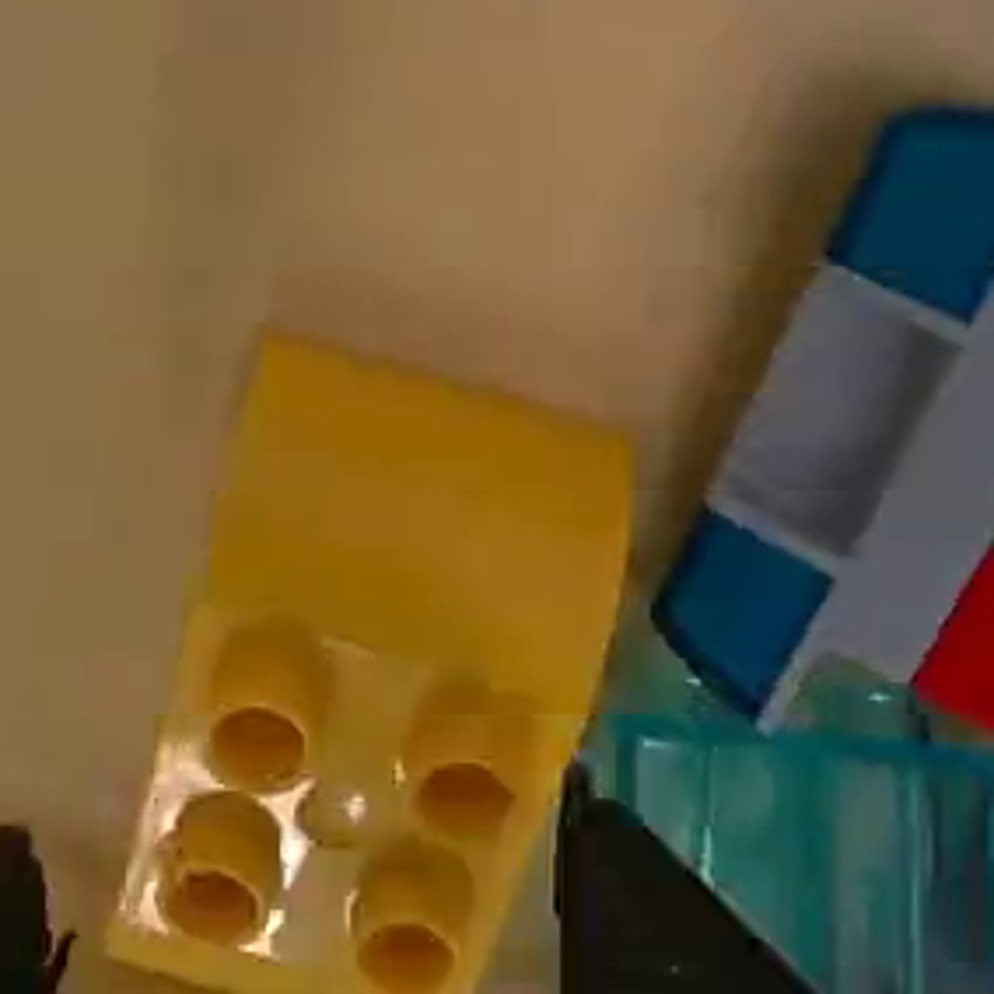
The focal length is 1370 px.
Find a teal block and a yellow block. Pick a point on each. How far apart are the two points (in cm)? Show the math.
Teal block: pixel (827, 887), depth ≈ 11.4 cm
Yellow block: pixel (383, 680), depth ≈ 10.7 cm
Offset in the image plane ≈ 4.3 cm
Depth offset = 11.4 - 10.7 = 0.7 cm
Total distance = sqrt(offset in the image plane^2 + depth offset^2) = sqrt(4.3^2 + 0.7^2) = 4.4 cm
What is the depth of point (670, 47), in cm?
10.7
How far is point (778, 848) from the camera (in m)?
0.115
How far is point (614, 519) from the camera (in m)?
0.108
